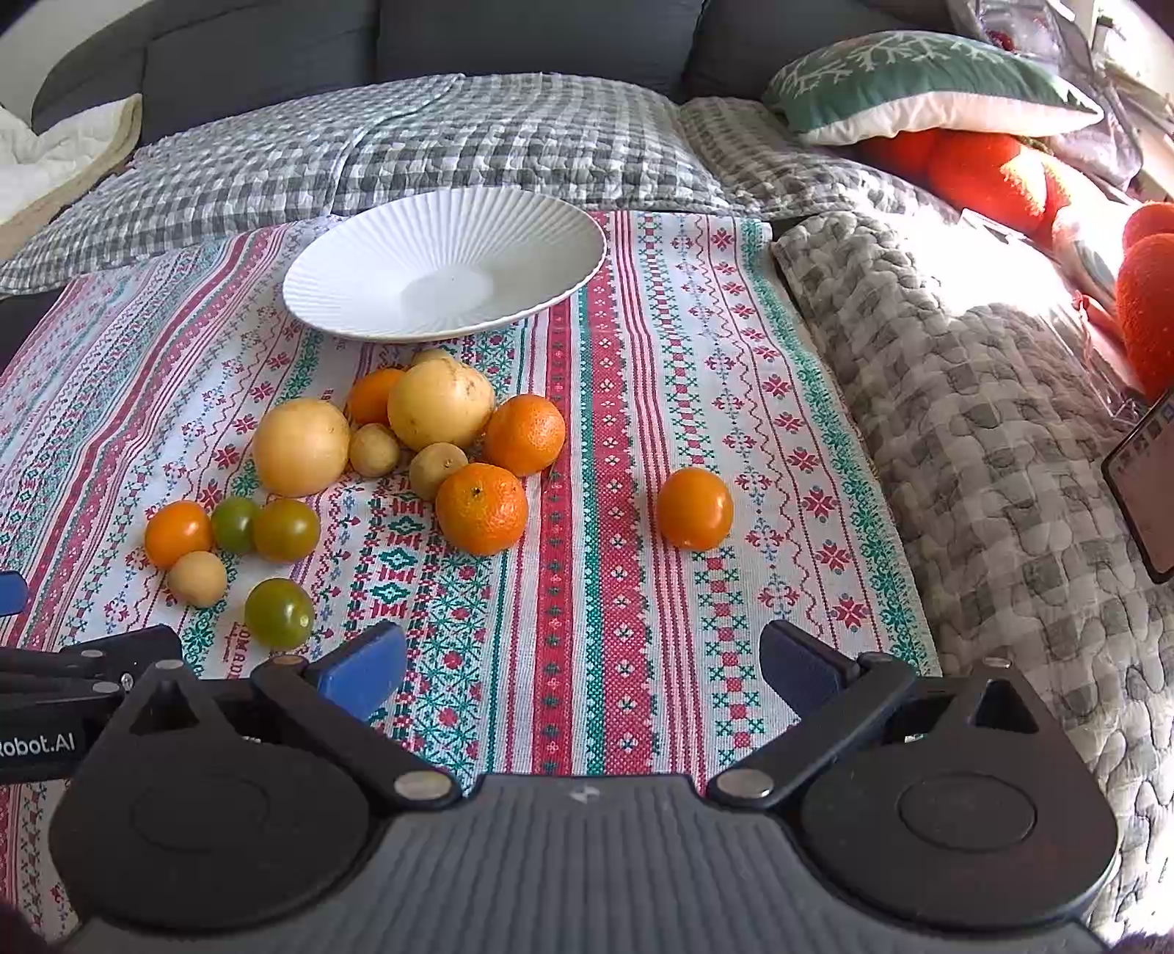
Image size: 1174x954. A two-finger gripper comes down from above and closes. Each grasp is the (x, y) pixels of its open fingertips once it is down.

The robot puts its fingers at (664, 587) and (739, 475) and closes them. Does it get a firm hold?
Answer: Yes

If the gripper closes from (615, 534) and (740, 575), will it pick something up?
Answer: No

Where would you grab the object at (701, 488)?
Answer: [[631, 498], [750, 539]]

